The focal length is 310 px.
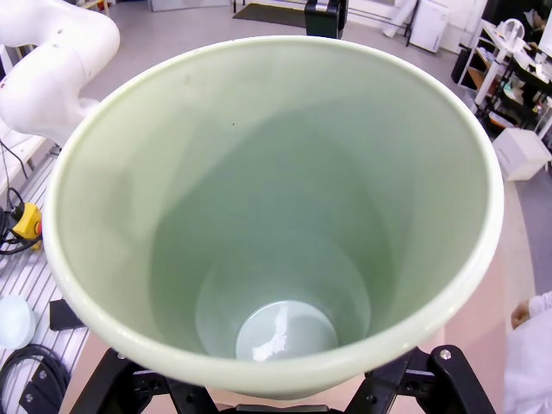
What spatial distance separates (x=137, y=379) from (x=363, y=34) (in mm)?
3597

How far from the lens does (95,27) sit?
0.371m

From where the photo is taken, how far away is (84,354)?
0.329m

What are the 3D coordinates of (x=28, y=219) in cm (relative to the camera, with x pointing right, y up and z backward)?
(-53.5, -1.1, -51.1)

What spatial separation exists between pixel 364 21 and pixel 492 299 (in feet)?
11.837

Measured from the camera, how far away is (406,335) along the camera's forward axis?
4.9cm

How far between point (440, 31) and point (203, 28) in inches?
99.00

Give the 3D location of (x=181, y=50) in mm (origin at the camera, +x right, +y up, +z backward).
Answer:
(-900, 1492, -2484)

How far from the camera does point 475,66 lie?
7.535 feet

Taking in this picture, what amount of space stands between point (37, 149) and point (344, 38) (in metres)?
2.984

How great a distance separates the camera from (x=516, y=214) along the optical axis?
1.643 meters

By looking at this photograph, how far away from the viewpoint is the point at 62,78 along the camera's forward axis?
0.337 metres

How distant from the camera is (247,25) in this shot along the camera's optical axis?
112.03 inches

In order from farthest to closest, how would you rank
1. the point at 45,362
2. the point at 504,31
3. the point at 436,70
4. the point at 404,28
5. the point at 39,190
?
1. the point at 404,28
2. the point at 436,70
3. the point at 504,31
4. the point at 39,190
5. the point at 45,362

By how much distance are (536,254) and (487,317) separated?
167.2 cm

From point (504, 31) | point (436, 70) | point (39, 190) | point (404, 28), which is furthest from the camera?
point (404, 28)

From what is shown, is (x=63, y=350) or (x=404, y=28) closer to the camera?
(x=63, y=350)

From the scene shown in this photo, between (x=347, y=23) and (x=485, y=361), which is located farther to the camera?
(x=347, y=23)

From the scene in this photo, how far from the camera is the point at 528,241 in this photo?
152.2 cm

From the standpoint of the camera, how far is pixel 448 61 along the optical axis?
110.64 inches

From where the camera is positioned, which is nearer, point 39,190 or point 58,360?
point 58,360

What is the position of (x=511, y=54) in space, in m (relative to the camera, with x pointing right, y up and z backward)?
(1.736, 1.198, -1.660)

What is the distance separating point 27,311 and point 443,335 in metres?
0.703
